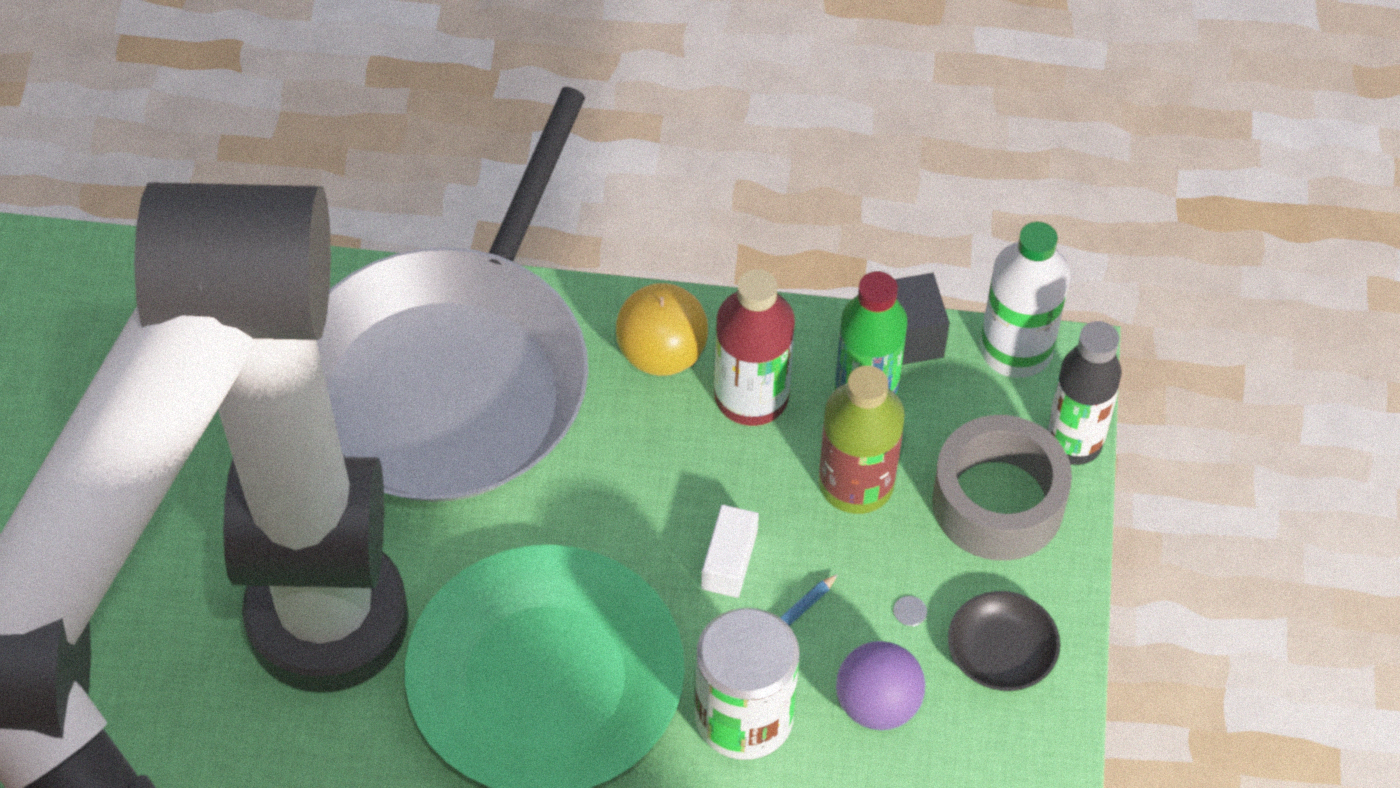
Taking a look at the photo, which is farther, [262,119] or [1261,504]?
[262,119]

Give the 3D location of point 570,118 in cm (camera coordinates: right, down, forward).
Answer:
(-10.9, -23.1, 225.2)

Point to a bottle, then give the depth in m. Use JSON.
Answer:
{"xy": [754, 351], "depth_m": 2.078}

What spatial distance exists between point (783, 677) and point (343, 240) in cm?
143.2

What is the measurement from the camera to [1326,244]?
3229mm

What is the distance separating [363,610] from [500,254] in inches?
13.52

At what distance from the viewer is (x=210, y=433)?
2159 mm

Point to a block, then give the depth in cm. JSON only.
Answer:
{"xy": [729, 551], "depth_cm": 207.0}

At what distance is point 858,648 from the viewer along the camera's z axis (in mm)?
2002

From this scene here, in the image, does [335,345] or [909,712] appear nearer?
[909,712]

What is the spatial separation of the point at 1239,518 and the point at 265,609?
136.1cm

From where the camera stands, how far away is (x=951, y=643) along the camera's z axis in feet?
6.706

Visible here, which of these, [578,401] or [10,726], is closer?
[10,726]

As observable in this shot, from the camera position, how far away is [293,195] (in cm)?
159.6

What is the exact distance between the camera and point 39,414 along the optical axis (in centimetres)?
216.7

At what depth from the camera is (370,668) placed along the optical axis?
202.5cm

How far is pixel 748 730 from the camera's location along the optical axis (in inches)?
77.29

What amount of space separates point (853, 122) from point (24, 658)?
1.873 metres

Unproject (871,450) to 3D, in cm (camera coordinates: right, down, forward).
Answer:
(13.1, 4.3, 204.5)
